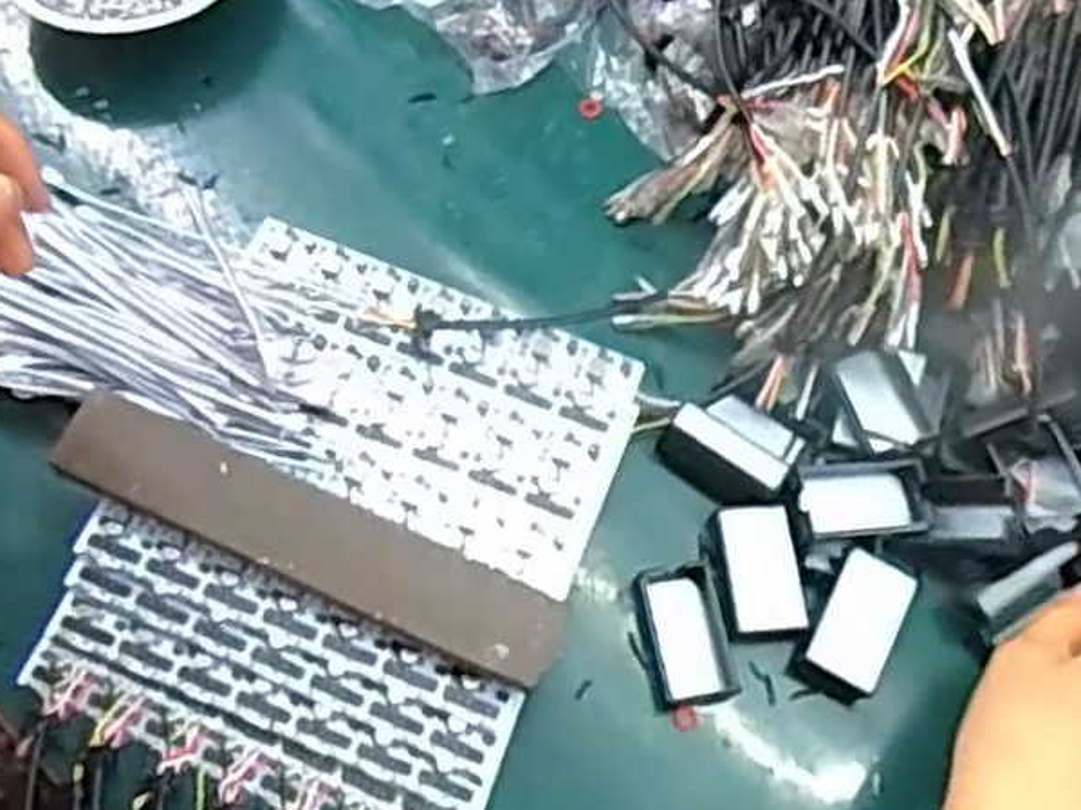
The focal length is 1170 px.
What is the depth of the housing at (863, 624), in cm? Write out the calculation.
Endpoints: (887, 561), (825, 692)
Actual size ≈ 5.8 cm
Size in the image = √((887 - 825)² + (692 - 561)²) = 145 px
Distance = focal length × actual size / size in the image = 1170 × 5.8 / 145 = 46.8 cm
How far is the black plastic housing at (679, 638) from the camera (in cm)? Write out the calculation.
Endpoints: (664, 570), (700, 709)
Actual size ≈ 5.8 cm
Size in the image = √((700 - 664)² + (709 - 570)²) = 144 px
Distance = focal length × actual size / size in the image = 1170 × 5.8 / 144 = 47.1 cm
